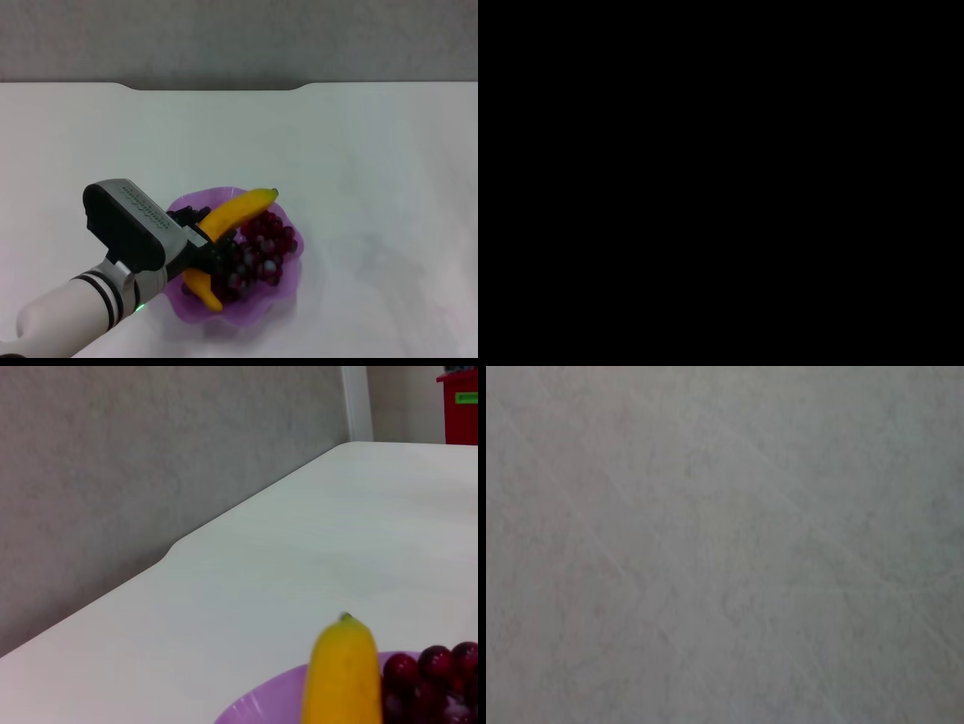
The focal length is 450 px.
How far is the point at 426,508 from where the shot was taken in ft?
1.687

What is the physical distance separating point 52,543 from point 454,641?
16.25 inches

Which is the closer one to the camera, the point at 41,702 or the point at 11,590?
the point at 41,702

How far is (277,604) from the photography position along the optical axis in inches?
16.92

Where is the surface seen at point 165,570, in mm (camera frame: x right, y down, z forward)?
(-82, 29, 550)

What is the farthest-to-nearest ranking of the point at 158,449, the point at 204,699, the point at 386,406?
1. the point at 386,406
2. the point at 158,449
3. the point at 204,699

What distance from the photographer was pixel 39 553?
1.665 feet

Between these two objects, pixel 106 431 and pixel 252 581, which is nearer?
pixel 252 581

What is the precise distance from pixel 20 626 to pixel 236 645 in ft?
0.881

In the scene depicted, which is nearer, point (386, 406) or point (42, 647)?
point (42, 647)

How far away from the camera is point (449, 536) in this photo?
453 millimetres

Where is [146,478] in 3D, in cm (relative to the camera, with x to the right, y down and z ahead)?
(-11.0, -8.6, 57.4)

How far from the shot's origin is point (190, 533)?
0.626 meters

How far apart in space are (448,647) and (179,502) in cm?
38.8

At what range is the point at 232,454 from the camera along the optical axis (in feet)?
2.145

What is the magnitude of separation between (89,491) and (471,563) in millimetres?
405

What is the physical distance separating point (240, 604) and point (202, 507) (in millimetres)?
233

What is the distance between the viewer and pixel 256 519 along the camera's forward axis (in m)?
0.608

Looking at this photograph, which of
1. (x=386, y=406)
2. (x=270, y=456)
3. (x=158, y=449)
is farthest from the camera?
(x=386, y=406)

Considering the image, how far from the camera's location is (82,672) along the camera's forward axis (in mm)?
418

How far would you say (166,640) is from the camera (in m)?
0.425

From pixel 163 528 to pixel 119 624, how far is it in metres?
0.173

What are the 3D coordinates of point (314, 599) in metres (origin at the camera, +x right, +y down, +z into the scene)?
(0.074, 0.048, 0.422)
